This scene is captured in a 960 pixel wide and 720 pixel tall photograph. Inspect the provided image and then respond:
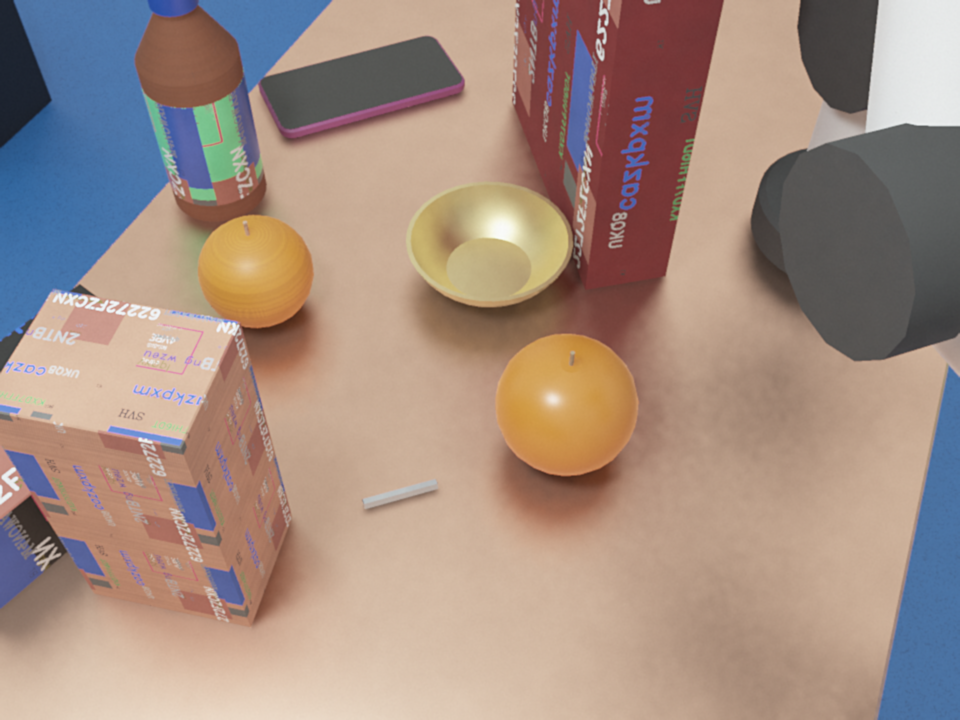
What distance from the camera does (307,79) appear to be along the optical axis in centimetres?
82.9

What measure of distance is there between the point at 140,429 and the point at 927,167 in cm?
31.5

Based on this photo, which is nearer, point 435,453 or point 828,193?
point 828,193

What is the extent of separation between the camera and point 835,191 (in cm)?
40.1

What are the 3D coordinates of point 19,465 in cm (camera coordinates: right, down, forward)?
(-20.2, 4.6, 46.6)

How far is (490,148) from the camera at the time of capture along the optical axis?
2.601 ft

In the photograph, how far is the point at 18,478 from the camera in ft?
1.77

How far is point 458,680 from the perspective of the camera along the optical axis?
540 millimetres

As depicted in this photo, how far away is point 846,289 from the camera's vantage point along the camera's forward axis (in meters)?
0.41

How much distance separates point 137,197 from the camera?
1796 millimetres

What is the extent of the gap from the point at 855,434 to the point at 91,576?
44.0 centimetres

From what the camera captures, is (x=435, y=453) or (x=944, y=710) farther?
(x=944, y=710)

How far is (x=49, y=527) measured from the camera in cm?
56.0

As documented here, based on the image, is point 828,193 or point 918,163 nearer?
point 918,163

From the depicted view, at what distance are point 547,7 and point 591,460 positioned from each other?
296 mm

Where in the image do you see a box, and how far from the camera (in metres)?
[148, 453], 0.432 metres

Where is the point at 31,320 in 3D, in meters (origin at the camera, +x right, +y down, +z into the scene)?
(-0.256, -0.023, 0.605)

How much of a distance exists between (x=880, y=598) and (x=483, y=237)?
340 millimetres
